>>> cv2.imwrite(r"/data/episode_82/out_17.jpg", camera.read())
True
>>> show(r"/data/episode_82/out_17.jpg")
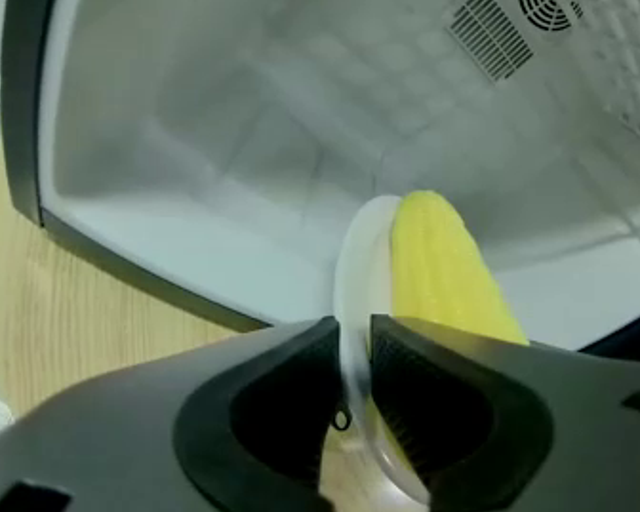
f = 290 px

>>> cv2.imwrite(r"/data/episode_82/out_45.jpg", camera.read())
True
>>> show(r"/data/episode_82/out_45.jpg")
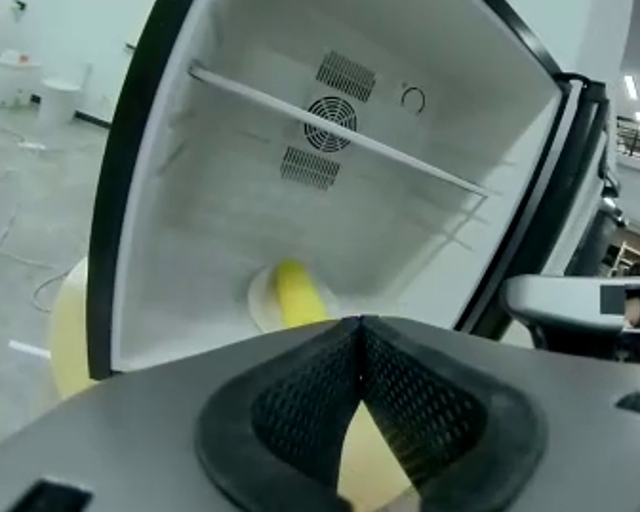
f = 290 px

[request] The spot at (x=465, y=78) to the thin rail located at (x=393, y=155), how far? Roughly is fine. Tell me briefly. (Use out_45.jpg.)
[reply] 8 inches or so.
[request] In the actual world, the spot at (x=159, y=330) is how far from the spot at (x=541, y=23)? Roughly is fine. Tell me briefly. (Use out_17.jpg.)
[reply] roughly 15 inches
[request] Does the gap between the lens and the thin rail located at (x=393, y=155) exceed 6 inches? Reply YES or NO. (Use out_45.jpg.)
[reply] YES
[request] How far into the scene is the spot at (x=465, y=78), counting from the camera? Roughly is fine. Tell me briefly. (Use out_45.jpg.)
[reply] 12 inches.
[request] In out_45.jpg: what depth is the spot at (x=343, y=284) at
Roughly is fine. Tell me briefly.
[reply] The spot at (x=343, y=284) sits about 21 inches away.
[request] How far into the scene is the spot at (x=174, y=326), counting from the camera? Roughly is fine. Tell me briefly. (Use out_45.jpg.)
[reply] The depth is 12 inches.
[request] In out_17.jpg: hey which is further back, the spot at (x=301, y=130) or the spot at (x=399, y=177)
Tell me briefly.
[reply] The spot at (x=399, y=177), by depth.
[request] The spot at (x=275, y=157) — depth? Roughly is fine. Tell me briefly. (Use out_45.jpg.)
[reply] About 15 inches from the camera.
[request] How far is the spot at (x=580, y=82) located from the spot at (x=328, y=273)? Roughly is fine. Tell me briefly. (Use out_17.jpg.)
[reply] approx 13 inches
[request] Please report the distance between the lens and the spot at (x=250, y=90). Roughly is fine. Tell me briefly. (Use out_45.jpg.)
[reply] Roughly 7 inches from the viewpoint.
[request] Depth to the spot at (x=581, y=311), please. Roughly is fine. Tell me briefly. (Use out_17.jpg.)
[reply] Looks like 8 inches.
